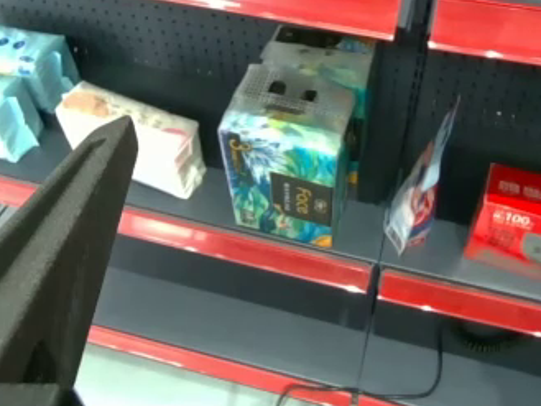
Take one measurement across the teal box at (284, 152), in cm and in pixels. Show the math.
True span ≈ 20.5 cm
Endpoints: (264, 232), (304, 74)
Apparent span = √((304 - 264)² + (232 - 74)²) = 163 px
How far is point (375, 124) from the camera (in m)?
0.796
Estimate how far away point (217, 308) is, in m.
1.056
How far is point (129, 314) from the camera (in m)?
1.054
